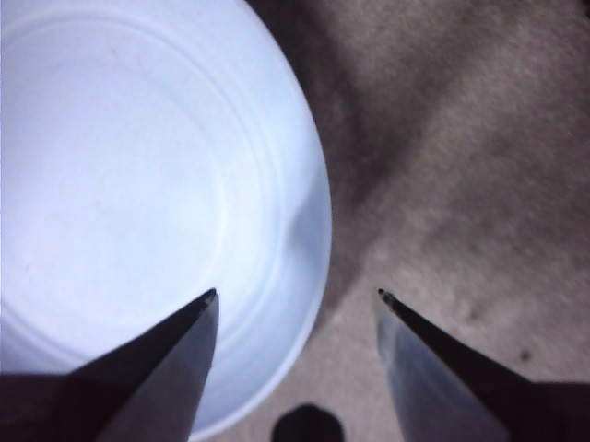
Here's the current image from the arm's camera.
Input: In gripper coordinates, how is the plate at (138,185) offset from the fingertips?
Output: left 6.6 centimeters / up 2.4 centimeters / forward 4.7 centimeters
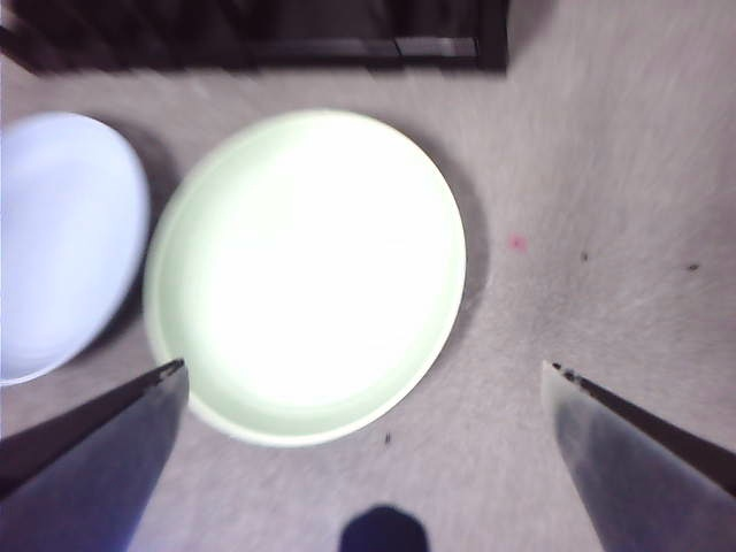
Input: In gripper coordinates, how is the rack at (265,35) offset from the fingertips?
Output: left 7.9 centimeters / up 9.7 centimeters / forward 29.5 centimeters
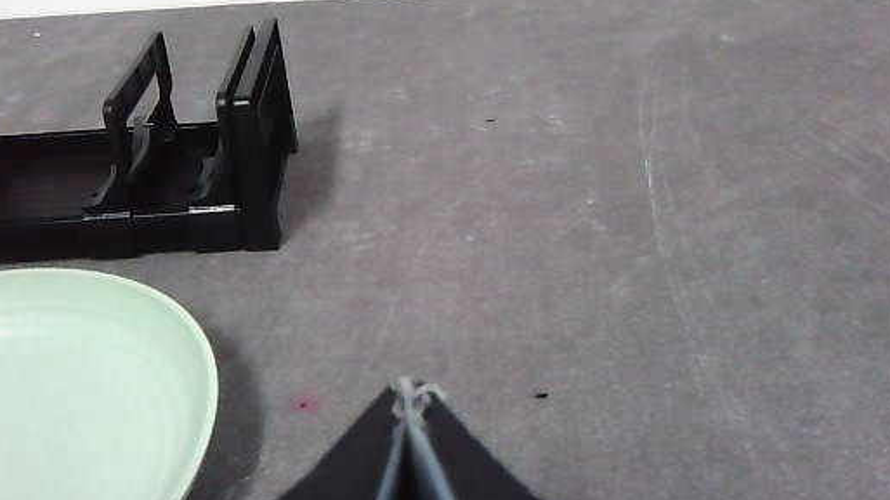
Input: In gripper coordinates, how is the green plate at (9,433) offset from the fingertips?
Output: left 14.9 centimeters / down 9.4 centimeters / forward 13.1 centimeters
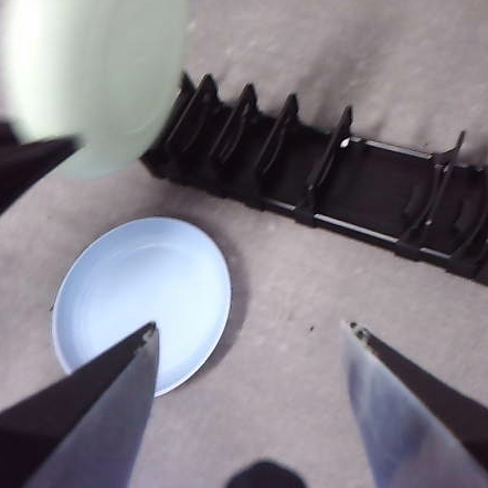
Input: In gripper coordinates, how is the green plate at (91,70) offset from the fingertips?
Output: left 12.2 centimeters / up 5.6 centimeters / forward 26.8 centimeters
